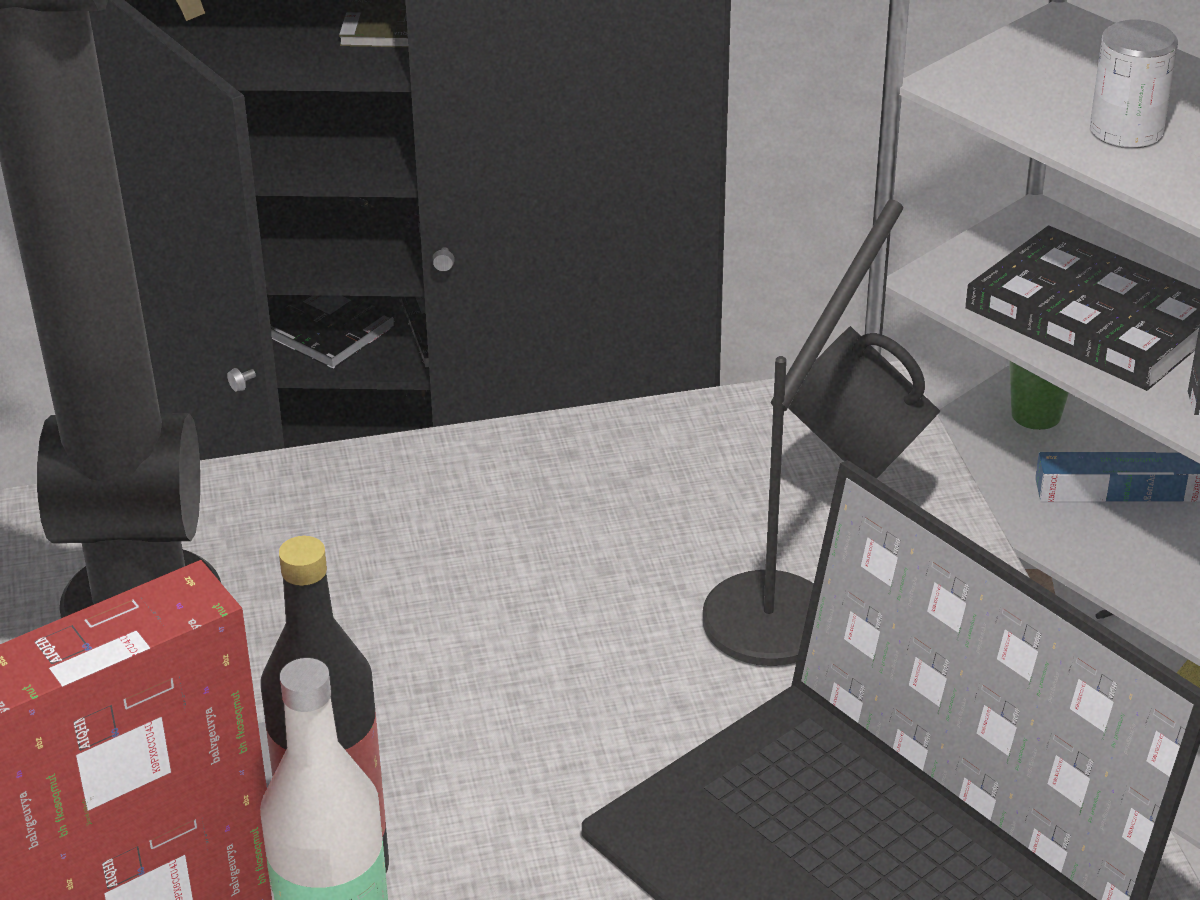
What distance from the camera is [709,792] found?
1.76m

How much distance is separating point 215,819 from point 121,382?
34.6cm

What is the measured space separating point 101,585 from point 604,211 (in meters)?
1.18

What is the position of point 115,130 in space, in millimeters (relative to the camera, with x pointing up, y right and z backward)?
(380, -577, -2816)

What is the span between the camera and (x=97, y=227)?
1638 millimetres

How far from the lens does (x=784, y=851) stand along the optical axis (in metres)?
1.72

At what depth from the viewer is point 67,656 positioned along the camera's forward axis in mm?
1456

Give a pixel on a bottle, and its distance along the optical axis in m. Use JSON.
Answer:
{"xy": [320, 803], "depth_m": 1.484}

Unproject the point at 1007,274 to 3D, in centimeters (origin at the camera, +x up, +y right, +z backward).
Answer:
(19.3, 44.8, -259.9)

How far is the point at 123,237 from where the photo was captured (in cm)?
166.9

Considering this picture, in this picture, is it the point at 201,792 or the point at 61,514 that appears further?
the point at 61,514

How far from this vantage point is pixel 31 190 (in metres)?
1.61

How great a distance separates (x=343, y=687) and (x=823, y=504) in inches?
23.61

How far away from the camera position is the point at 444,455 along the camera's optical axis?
2.11 m

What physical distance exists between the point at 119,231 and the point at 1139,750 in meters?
0.79

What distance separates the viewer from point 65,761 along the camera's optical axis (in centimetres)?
147.0

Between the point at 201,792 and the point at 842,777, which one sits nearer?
the point at 201,792

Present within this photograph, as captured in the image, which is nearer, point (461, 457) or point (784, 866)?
point (784, 866)
